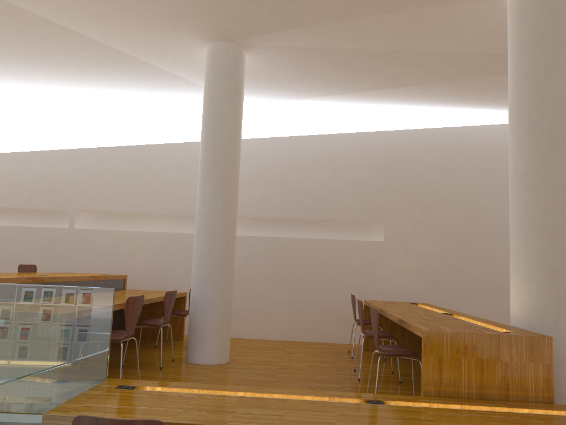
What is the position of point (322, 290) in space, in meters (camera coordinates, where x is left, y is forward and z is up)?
(-0.53, 6.62, -1.06)

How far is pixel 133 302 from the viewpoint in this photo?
3.63 m

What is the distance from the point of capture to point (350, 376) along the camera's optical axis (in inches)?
177

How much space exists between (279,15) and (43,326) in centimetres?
324

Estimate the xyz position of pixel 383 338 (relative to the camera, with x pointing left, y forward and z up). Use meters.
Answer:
(-0.93, 4.51, -1.16)

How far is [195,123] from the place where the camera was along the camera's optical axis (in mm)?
7110

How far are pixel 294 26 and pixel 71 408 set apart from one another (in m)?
3.73

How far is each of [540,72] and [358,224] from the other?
3655 millimetres

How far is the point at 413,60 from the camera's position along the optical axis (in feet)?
17.2

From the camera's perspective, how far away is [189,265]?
675 centimetres

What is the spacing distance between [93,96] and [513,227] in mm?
5778

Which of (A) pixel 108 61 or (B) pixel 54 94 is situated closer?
(A) pixel 108 61

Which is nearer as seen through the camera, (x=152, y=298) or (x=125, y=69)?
(x=152, y=298)

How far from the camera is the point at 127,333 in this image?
3.64m

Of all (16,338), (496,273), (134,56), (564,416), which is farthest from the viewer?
(496,273)

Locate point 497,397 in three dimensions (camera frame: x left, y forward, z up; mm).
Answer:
(-1263, 2891, -1090)

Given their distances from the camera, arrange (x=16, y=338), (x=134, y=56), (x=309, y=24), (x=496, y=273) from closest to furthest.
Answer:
(x=16, y=338) < (x=309, y=24) < (x=134, y=56) < (x=496, y=273)

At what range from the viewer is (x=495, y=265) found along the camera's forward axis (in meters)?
6.54

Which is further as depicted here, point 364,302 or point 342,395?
point 364,302

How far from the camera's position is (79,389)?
8.83 feet

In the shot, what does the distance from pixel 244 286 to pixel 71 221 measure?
2.61 m

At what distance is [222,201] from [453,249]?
11.2ft

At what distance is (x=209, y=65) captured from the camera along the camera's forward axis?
513 centimetres
